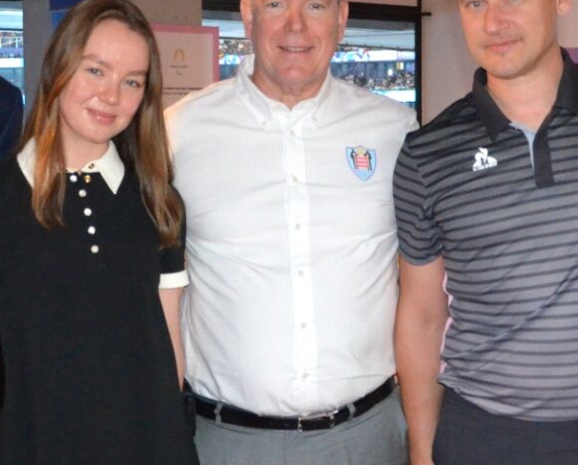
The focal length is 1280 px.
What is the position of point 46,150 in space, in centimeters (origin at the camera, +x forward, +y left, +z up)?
(236, 44, 15)

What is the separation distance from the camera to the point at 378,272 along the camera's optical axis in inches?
106

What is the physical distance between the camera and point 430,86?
13.5 metres

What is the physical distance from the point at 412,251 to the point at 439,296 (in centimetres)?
12

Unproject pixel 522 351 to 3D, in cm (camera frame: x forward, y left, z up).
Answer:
(248, -45, -23)

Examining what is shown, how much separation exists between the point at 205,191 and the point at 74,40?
0.44 metres

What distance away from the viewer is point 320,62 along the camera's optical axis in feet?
8.65

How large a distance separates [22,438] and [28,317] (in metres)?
0.23

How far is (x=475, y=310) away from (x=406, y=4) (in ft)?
36.7

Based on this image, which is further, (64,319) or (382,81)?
(382,81)

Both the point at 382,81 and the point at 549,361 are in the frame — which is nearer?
the point at 549,361

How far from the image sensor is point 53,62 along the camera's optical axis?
7.86 ft

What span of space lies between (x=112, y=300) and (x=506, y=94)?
87 cm

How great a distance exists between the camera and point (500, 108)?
2.55 meters

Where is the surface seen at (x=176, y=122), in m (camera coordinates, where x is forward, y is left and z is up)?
(2.74, 0.24, 0.23)

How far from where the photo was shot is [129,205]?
2.43m

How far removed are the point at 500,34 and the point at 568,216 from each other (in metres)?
0.37

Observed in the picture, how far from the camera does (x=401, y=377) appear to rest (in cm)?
274

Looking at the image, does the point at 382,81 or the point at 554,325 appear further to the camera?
the point at 382,81

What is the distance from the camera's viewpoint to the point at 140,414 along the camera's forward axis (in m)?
2.38

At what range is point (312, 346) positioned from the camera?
2610 mm
